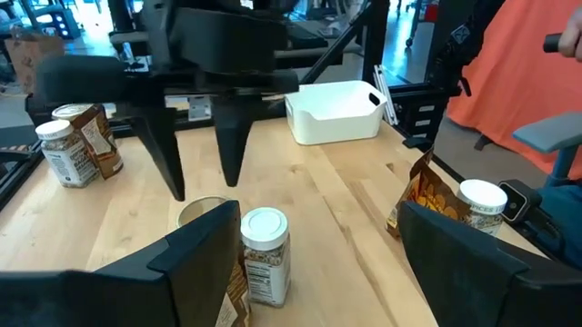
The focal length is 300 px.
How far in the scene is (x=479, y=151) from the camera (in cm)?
203.0

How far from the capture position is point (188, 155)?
0.571 meters

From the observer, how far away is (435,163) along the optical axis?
1.771 feet

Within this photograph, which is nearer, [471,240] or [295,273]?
[471,240]

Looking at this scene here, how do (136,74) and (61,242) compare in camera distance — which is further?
(61,242)

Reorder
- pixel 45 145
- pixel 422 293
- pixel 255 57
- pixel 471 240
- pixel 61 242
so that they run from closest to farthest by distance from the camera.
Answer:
pixel 471 240, pixel 255 57, pixel 422 293, pixel 61 242, pixel 45 145

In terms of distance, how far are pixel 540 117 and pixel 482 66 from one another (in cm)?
49.0

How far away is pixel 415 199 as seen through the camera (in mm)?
347

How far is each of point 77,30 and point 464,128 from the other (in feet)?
16.202

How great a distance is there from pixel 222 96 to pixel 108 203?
1.098 ft

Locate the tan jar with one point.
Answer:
[205, 211]

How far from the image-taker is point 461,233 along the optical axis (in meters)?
0.076

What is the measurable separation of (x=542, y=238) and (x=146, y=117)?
478mm

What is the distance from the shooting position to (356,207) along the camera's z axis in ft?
1.460

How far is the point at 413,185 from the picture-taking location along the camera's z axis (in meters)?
0.340

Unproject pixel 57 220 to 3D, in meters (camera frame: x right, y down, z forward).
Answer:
(-0.346, 0.079, 0.427)

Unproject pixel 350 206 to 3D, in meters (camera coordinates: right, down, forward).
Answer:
(0.086, 0.061, 0.447)

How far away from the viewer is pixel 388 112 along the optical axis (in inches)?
26.53
